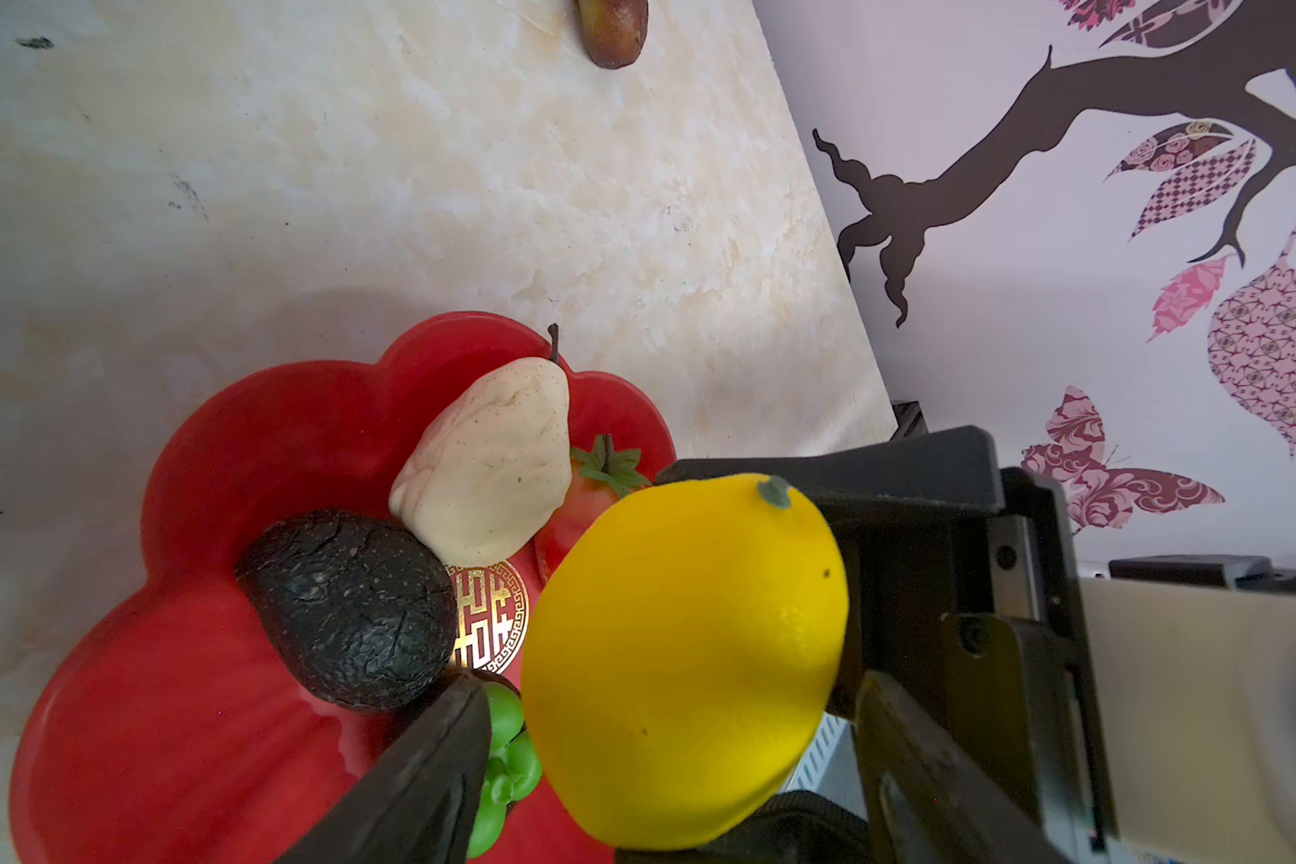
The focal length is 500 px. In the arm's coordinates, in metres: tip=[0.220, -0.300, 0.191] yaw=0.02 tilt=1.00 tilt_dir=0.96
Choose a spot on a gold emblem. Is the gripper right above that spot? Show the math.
Gold emblem: pixel (494, 607)
Where the gripper would land: (666, 708)
Error right in the picture ≈ 0.043 m, ignoring height (the point only appears left of the landing spot because of the viewpoint)
Error up in the picture ≈ 0.010 m
Picture right, in the arm's axes = (cos(yaw), sin(yaw)) = (cos(0.02), sin(0.02)) = (1.000, 0.020)
Picture up, in the arm's axes = (-sin(yaw), cos(yaw)) = (-0.020, 1.000)
Move = error right × picture right + error up × picture up = 0.043 × (1.000, 0.020) + 0.010 × (-0.020, 1.000) = (0.043, 0.011) m
Goal = tip + move = (0.220, -0.300) + (0.043, 0.011) = (0.263, -0.289) m
Distance to move = √(0.043² + 0.011²) = 0.044 m
Lined up (within 0.02 m)? 0.044 ≥ 0.02, so no
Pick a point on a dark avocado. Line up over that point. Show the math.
Dark avocado: pixel (345, 585)
Where the gripper would land: (666, 708)
Error right in the picture ≈ -0.034 m
Error up in the picture ≈ 0.021 m
Picture right, in the arm's axes = (cos(yaw), sin(yaw)) = (cos(0.02), sin(0.02)) = (1.000, 0.020)
Picture up, in the arm's axes = (-sin(yaw), cos(yaw)) = (-0.020, 1.000)
Move = error right × picture right + error up × picture up = -0.034 × (1.000, 0.020) + 0.021 × (-0.020, 1.000) = (-0.034, 0.020) m
Goal = tip + move = (0.220, -0.300) + (-0.034, 0.020) = (0.186, -0.280) m
Distance to move = √((-0.034)² + 0.020²) = 0.039 m
Already lined up (within 0.02 m)? 0.039 ≥ 0.02, so no
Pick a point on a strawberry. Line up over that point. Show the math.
Strawberry: pixel (603, 471)
Where the gripper would land: (666, 708)
Error right in the picture ≈ 0.071 m, ignoring height (the point only appears left of the landing spot because of the viewpoint)
Error up in the picture ≈ 0.072 m
Picture right, in the arm's axes = (cos(yaw), sin(yaw)) = (cos(0.02), sin(0.02)) = (1.000, 0.020)
Picture up, in the arm's axes = (-sin(yaw), cos(yaw)) = (-0.020, 1.000)
Move = error right × picture right + error up × picture up = 0.071 × (1.000, 0.020) + 0.072 × (-0.020, 1.000) = (0.070, 0.073) m
Goal = tip + move = (0.220, -0.300) + (0.070, 0.073) = (0.290, -0.227) m
Distance to move = √(0.070² + 0.073²) = 0.101 m
Already lined up (within 0.02 m)? 0.101 ≥ 0.02, so no
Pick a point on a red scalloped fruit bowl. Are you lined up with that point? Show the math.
Red scalloped fruit bowl: pixel (182, 764)
Where the gripper would land: (666, 708)
Error right in the picture ≈ -0.066 m
Error up in the picture ≈ -0.029 m
Picture right, in the arm's axes = (cos(yaw), sin(yaw)) = (cos(0.02), sin(0.02)) = (1.000, 0.020)
Picture up, in the arm's axes = (-sin(yaw), cos(yaw)) = (-0.020, 1.000)
Move = error right × picture right + error up × picture up = -0.066 × (1.000, 0.020) + (-0.029) × (-0.020, 1.000) = (-0.065, -0.030) m
Goal = tip + move = (0.220, -0.300) + (-0.065, -0.030) = (0.155, -0.330) m
Distance to move = √((-0.065)² + (-0.030)²) = 0.072 m
Lined up (within 0.02 m)? 0.072 ≥ 0.02, so no
